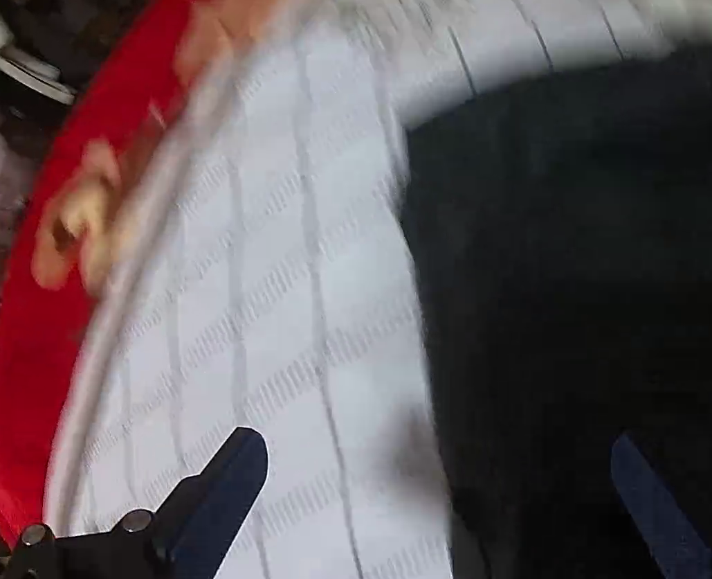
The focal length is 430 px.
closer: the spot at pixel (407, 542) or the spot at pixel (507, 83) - The spot at pixel (407, 542).
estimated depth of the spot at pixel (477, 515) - 170 mm.
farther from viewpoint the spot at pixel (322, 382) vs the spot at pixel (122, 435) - The spot at pixel (122, 435).
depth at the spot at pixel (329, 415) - 214 mm.
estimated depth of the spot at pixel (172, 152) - 319 mm.
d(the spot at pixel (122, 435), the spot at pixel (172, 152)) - 222 mm.
